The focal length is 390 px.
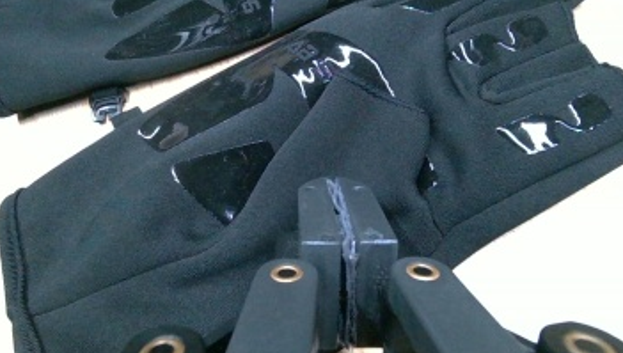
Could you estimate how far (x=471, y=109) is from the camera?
0.344 feet

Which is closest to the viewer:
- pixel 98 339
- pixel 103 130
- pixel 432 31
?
pixel 98 339

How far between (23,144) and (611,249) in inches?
7.72

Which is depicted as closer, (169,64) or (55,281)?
(55,281)

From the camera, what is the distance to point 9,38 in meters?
0.154

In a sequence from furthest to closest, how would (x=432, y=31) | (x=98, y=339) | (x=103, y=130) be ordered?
(x=103, y=130)
(x=432, y=31)
(x=98, y=339)

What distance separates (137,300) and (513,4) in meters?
0.147

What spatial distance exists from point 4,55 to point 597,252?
8.54 inches

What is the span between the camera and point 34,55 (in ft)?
0.489

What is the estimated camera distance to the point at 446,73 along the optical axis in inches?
4.31

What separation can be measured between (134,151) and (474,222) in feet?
0.314

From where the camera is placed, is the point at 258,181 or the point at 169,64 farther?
the point at 169,64

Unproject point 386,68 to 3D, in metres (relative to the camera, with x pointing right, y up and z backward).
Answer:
(0.021, 0.031, -0.110)

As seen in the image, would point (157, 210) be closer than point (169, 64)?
Yes

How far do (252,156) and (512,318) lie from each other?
81 millimetres

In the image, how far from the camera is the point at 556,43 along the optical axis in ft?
0.386

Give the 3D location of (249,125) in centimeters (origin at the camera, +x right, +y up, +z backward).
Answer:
(-1.7, 1.4, -10.8)

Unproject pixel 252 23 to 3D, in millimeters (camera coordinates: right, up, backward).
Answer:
(-23, 59, -149)

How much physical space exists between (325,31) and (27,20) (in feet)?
0.434

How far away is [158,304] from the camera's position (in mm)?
97

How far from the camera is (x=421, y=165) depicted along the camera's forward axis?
10.4cm

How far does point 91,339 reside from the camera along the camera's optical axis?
3.67 inches

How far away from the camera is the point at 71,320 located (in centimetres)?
9.5
